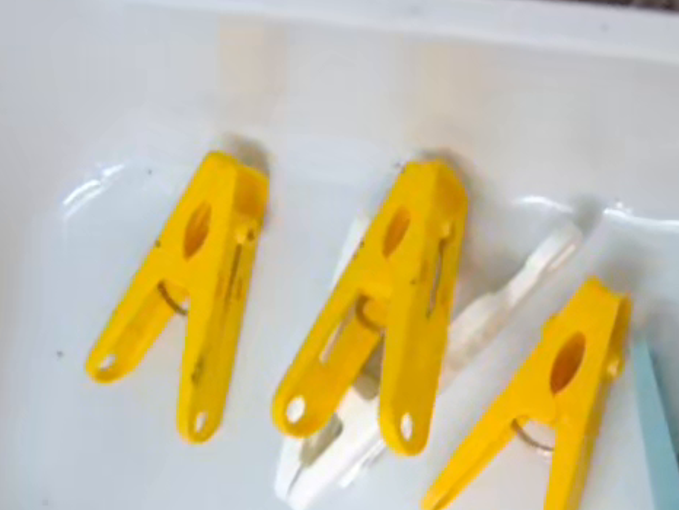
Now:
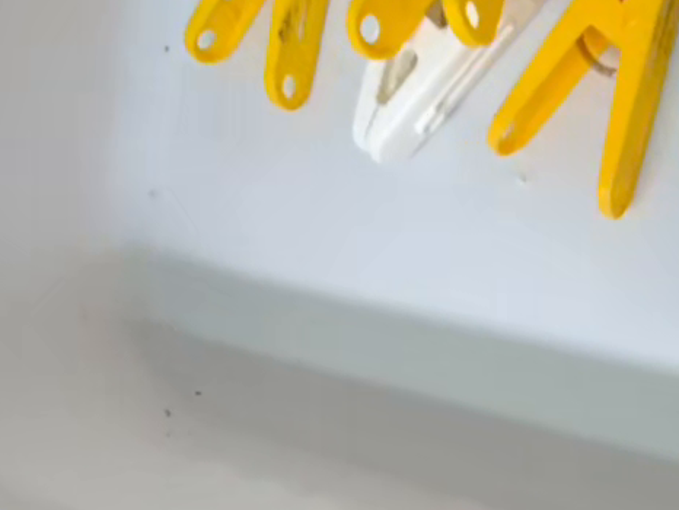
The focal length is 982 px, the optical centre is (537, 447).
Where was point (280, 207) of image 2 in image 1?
out of view
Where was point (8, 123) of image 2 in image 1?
out of view
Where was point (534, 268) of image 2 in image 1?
out of view
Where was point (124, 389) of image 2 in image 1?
out of view
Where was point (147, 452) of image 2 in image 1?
out of view
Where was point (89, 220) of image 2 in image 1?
out of view
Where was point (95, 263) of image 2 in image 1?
out of view
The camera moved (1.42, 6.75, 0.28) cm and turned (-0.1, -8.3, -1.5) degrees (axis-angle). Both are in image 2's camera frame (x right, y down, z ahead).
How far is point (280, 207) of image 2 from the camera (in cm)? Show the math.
In image 1: out of view, so can't triangulate
Depth by eye ≈ 22.8 cm
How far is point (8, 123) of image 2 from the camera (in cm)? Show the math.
In image 1: out of view, so can't triangulate
Depth by eye ≈ 21.9 cm
